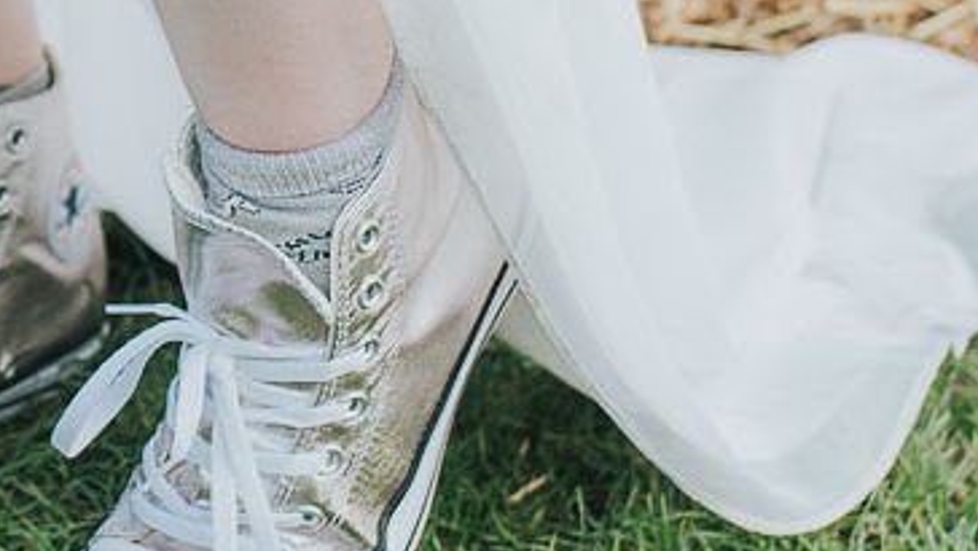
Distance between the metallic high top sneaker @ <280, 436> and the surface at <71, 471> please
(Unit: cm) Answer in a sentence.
The distance from the metallic high top sneaker @ <280, 436> to the surface at <71, 471> is 12.9 cm.
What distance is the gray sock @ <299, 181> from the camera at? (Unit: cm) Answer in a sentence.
Relative to the camera, the gray sock @ <299, 181> sits at a depth of 110.8 cm.
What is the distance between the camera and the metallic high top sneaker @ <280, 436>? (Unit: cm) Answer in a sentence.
Measured from the camera, the metallic high top sneaker @ <280, 436> is 112.9 cm away.
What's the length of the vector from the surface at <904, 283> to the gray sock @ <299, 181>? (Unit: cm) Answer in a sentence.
The Euclidean distance from the surface at <904, 283> to the gray sock @ <299, 181> measures 31.7 cm.
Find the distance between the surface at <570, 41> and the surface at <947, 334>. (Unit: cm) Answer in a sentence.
The distance separating the surface at <570, 41> and the surface at <947, 334> is roughly 22.6 cm.
